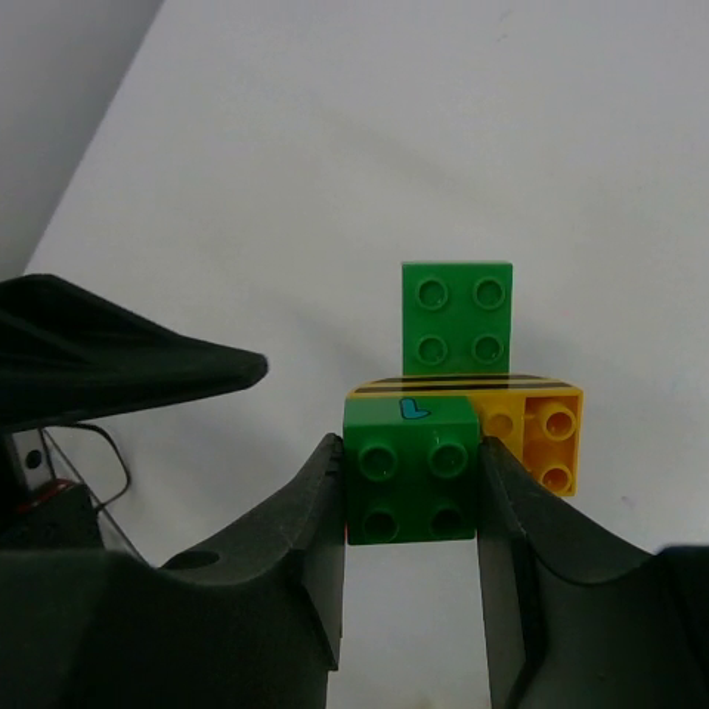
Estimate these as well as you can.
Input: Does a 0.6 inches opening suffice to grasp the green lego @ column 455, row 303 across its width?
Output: no
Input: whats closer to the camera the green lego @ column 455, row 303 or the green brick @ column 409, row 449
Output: the green brick
